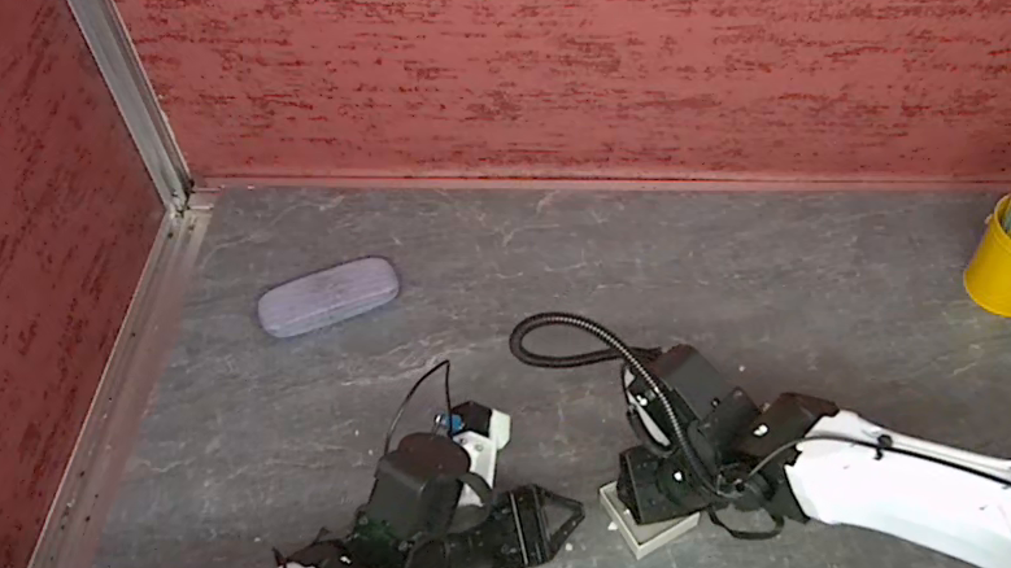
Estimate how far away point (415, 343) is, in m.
1.076
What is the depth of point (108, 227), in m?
1.110
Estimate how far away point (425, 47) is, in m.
1.096
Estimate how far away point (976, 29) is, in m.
1.079
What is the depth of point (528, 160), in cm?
124.9
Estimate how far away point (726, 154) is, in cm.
122.9
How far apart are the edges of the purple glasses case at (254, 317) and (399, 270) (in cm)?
17.1
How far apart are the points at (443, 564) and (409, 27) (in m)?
0.617
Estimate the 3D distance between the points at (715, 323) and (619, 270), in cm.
13.6
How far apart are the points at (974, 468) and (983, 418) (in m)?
0.524
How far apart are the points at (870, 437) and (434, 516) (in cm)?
32.2
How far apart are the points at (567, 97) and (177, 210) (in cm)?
55.7
